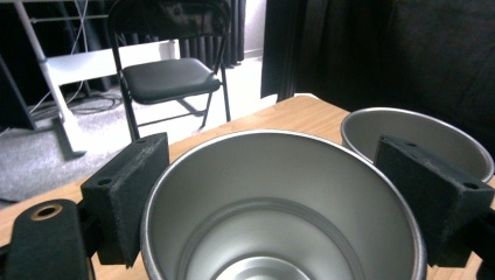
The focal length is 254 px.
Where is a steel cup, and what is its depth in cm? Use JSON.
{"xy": [280, 205], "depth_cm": 10.3}
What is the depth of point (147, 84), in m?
1.003
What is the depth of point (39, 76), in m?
1.543
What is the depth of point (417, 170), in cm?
7.5
